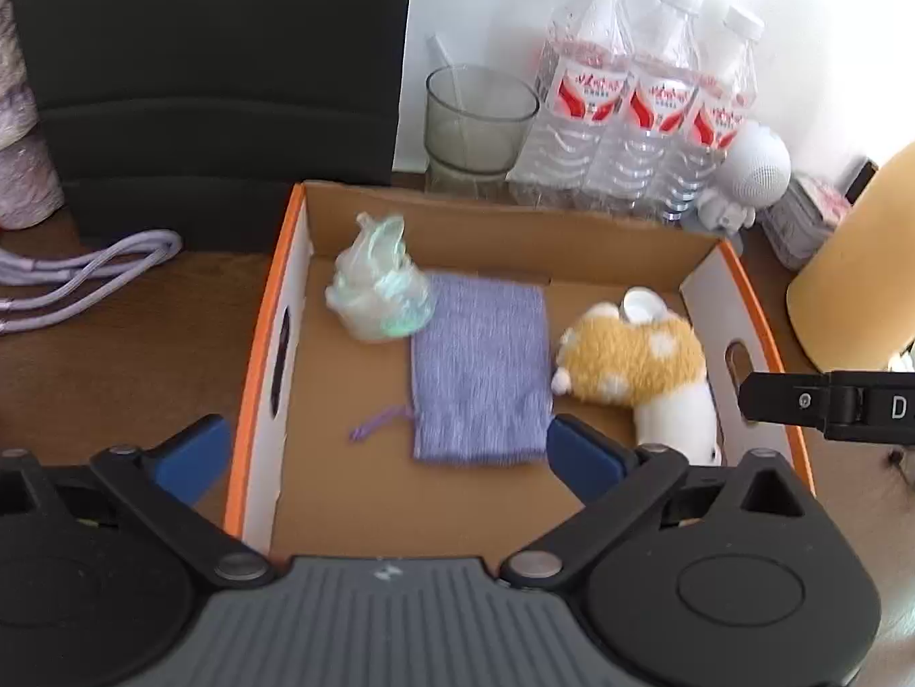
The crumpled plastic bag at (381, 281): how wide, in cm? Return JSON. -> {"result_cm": 6.0}
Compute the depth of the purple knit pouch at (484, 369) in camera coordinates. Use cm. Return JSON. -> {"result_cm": 30.8}
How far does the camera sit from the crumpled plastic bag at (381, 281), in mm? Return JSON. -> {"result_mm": 297}
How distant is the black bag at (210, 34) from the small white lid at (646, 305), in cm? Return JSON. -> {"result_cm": 35.3}
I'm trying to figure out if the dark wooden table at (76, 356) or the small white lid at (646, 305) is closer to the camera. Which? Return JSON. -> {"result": "dark wooden table"}
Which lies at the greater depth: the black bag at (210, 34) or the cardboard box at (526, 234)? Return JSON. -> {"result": "cardboard box"}
